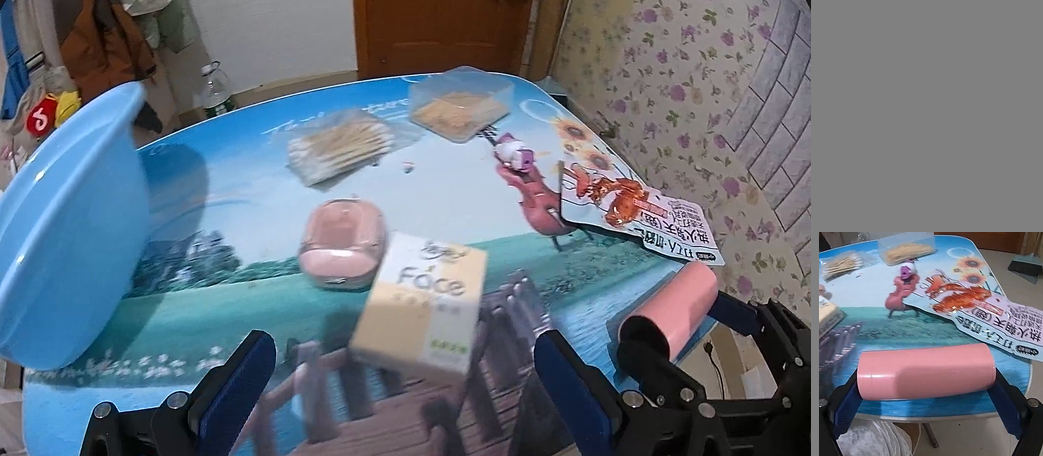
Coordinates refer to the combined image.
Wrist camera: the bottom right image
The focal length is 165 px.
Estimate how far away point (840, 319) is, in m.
0.17
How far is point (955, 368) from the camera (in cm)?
9.5
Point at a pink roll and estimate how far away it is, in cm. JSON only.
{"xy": [926, 372], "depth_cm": 9.4}
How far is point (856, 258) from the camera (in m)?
0.25
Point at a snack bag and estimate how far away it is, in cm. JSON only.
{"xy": [983, 313], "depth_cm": 16.0}
